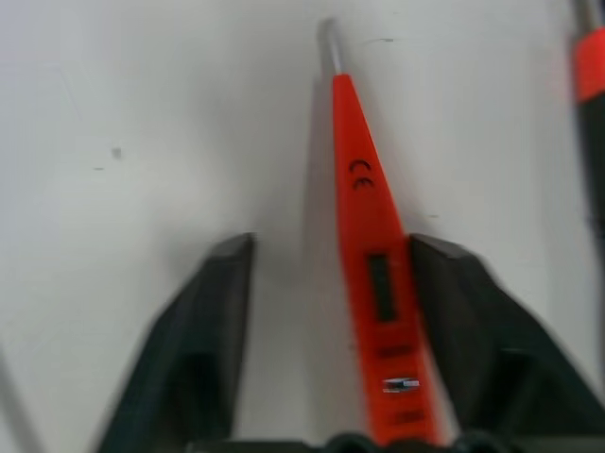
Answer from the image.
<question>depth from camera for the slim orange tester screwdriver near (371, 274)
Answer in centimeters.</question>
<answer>9.3 cm, roughly.</answer>
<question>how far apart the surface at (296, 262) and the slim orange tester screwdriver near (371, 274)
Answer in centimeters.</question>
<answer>Roughly 2.0 cm.</answer>
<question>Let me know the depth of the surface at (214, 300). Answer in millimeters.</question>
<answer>72 mm or so.</answer>
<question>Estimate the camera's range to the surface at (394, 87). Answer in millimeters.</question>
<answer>The surface at (394, 87) sits about 102 mm away.</answer>
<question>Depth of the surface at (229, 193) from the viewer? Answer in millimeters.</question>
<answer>101 mm, roughly.</answer>
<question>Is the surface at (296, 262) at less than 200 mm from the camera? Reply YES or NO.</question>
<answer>YES</answer>
